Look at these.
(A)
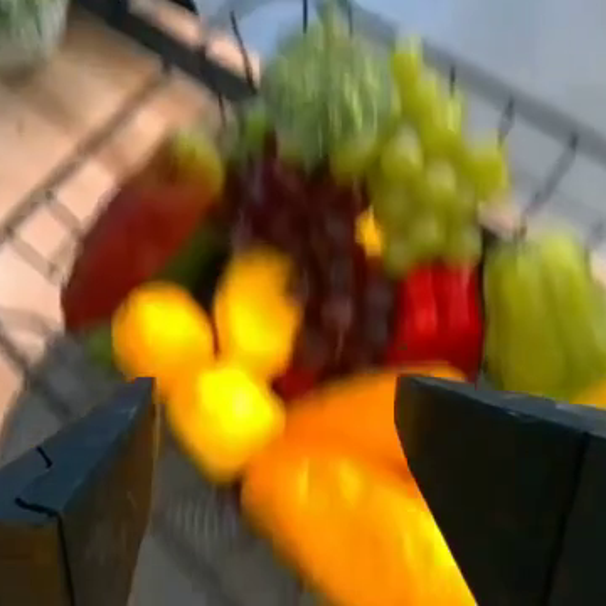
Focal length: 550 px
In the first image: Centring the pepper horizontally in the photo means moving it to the left.
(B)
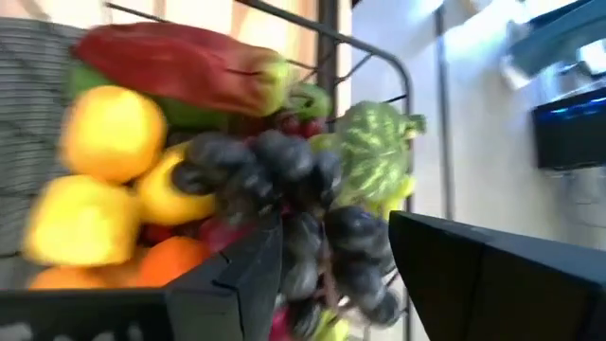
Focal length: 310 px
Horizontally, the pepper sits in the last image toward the left.
